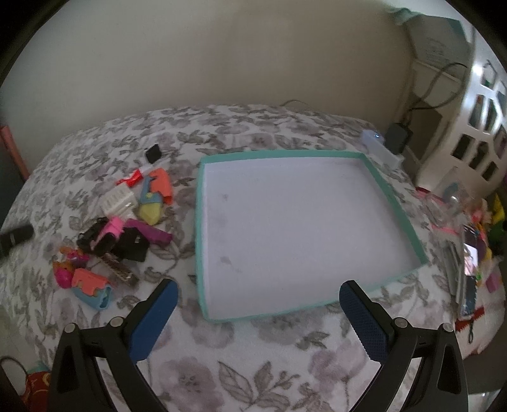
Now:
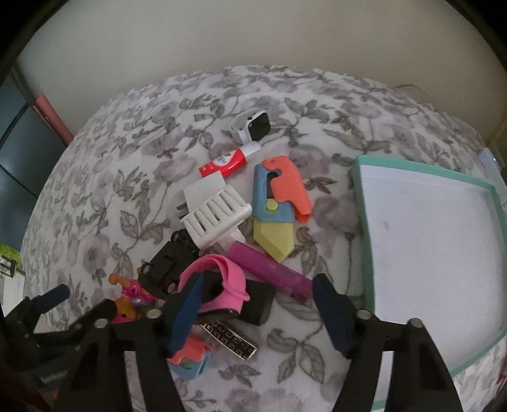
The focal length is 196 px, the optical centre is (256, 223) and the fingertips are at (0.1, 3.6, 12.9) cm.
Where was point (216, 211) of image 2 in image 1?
[115, 197]
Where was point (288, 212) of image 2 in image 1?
[157, 197]
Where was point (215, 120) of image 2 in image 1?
[131, 153]
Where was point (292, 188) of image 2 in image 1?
[161, 184]
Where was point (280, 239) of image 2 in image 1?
[152, 212]
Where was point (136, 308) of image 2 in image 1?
[73, 264]
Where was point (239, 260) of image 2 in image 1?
[128, 226]
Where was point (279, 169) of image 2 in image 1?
[157, 176]
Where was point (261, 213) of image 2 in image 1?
[143, 200]
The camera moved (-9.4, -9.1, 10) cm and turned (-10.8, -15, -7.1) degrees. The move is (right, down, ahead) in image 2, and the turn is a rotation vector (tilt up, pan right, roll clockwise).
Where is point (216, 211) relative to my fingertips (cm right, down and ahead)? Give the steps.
In image 1: (115, 197)
Lens distortion: too large to triangulate
Depth by eye ≈ 14.7 cm
Right of the camera = (x - centre x) · depth / focal length = (216 - 256) · 14.7 / 196 = -3.0 cm
Down from the camera = (y - centre y) · depth / focal length = (211 - 223) · 14.7 / 196 = -0.9 cm
Offset = (right, down, depth) - fingertips = (-3.0, -0.9, 14.7) - (0.1, 3.6, 12.9) = (-3.1, -4.5, 1.8) cm
Would the fingertips close on that exact spot? no
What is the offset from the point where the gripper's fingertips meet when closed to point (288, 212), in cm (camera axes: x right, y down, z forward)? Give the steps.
In image 1: (157, 197)
Lens distortion: too large to triangulate
Depth by eye ≈ 16.9 cm
Right of the camera = (x - centre x) · depth / focal length = (288 - 256) · 16.9 / 196 = 2.8 cm
Down from the camera = (y - centre y) · depth / focal length = (212 - 223) · 16.9 / 196 = -0.9 cm
Offset = (right, down, depth) - fingertips = (2.8, -0.9, 16.9) - (0.1, 3.6, 12.9) = (2.7, -4.5, 4.0) cm
Would the fingertips close on that exact spot? no
